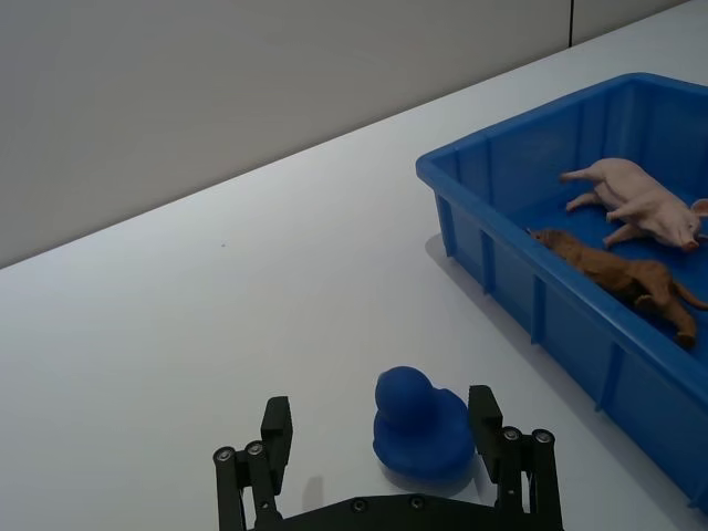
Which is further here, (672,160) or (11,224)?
(11,224)

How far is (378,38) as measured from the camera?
48.5 centimetres

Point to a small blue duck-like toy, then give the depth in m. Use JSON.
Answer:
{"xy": [418, 424], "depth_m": 0.174}

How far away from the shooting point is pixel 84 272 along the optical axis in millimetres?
399

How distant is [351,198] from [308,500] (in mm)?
258

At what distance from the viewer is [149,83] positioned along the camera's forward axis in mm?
428

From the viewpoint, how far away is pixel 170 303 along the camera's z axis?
1.096 feet

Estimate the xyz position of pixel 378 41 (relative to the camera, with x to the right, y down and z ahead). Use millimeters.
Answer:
(26, -244, 487)

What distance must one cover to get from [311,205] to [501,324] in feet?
0.71

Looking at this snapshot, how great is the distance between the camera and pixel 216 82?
17.67 inches

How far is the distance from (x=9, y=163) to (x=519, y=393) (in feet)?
1.61

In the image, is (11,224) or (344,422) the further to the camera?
(11,224)

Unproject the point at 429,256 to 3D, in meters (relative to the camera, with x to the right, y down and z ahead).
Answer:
(0.052, -0.002, 0.310)

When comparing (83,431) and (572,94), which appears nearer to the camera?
(83,431)

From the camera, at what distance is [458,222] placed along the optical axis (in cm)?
26.6

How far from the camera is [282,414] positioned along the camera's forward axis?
170 millimetres

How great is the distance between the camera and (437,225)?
0.34m

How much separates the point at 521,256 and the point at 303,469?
142mm
